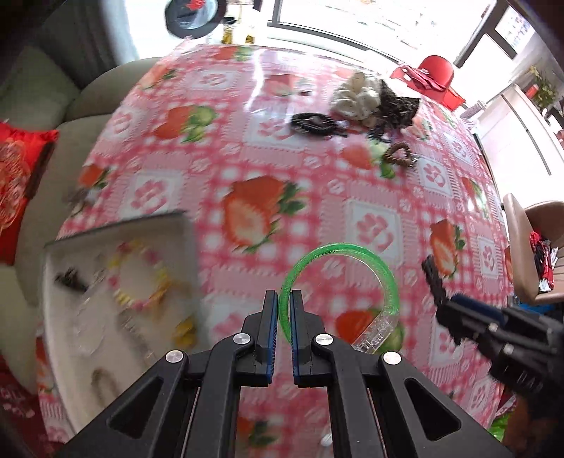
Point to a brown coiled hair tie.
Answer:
(400, 156)

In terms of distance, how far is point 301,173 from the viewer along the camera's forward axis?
0.785ft

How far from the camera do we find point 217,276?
0.631 ft

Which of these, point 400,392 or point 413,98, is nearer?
point 400,392

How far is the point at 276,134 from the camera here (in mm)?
255

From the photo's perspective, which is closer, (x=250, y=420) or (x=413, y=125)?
(x=250, y=420)

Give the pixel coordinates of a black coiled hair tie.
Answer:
(313, 123)

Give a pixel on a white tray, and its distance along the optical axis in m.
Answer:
(165, 225), 0.178 m

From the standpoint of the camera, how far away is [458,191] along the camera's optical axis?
0.917 feet

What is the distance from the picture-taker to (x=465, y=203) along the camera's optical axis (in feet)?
0.904

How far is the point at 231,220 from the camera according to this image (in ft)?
0.693

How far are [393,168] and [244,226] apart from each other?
220 mm

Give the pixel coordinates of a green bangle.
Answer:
(356, 252)

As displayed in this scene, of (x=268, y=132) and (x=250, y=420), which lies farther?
(x=268, y=132)

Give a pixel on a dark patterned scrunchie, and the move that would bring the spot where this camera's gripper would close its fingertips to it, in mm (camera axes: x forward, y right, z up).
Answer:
(402,105), offset (151, 204, 268)

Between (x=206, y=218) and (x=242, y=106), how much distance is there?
18.3 centimetres

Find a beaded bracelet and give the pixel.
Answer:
(140,278)

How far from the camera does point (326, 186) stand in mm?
238

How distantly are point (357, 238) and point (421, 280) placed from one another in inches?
3.90

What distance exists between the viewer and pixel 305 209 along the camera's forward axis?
225mm

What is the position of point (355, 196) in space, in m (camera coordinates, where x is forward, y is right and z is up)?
(0.240, 0.083, 0.051)

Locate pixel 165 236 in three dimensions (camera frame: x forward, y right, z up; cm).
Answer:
(18.6, -11.4, 0.4)

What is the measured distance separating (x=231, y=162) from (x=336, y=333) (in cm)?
21.3
